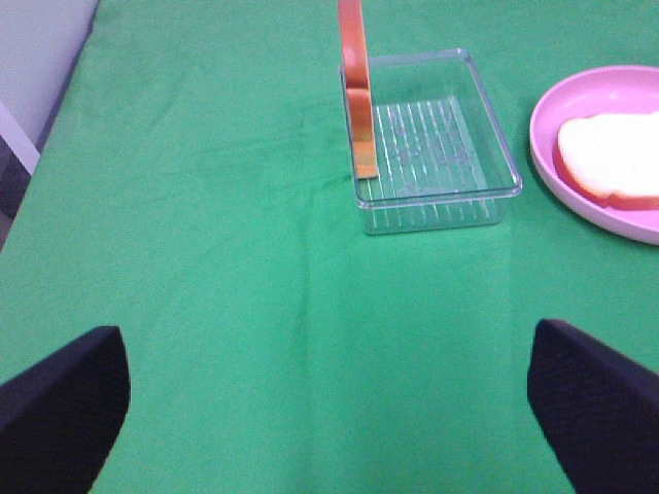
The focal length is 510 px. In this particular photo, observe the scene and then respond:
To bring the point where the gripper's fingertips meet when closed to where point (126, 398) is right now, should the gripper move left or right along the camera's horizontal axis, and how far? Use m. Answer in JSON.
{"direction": "left", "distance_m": 0.047}

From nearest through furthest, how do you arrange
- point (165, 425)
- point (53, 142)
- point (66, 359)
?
point (66, 359) → point (165, 425) → point (53, 142)

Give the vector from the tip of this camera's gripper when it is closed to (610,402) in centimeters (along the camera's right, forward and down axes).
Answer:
(5.0, -2.9, 0.0)

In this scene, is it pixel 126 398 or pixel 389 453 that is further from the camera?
pixel 389 453

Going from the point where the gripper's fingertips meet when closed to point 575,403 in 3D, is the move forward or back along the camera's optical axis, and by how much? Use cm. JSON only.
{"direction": "back", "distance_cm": 1.8}

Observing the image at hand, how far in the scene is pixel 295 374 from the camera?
37.5cm

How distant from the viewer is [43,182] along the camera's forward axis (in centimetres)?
51.8

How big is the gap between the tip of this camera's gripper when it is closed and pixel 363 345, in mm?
271

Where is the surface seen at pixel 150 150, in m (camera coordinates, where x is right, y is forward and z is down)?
(-0.185, 0.536, -0.078)

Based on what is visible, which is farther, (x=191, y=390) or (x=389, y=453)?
(x=191, y=390)

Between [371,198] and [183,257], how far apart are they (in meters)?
0.18

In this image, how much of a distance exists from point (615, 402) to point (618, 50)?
0.61m

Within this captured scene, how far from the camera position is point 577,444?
4.02 inches

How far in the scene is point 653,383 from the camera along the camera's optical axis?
8.9cm

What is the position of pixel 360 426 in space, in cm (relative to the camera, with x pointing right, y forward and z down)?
(2.3, 34.9, 13.8)

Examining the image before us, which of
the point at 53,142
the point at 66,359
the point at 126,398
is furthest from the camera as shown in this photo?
the point at 53,142

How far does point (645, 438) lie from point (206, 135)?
1.686ft

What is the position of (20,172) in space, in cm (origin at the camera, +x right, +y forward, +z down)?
(-36.9, 61.7, -6.3)

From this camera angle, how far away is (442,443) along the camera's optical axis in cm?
33.8

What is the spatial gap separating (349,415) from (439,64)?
0.36 m

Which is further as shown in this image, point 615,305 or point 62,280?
point 62,280

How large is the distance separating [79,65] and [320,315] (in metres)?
0.47

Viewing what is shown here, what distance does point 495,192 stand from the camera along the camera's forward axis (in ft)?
1.33

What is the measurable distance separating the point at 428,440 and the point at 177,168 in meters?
0.35

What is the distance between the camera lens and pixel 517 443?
1.099 ft

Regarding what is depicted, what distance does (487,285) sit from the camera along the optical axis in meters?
0.41

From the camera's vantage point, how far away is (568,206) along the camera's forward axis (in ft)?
1.45
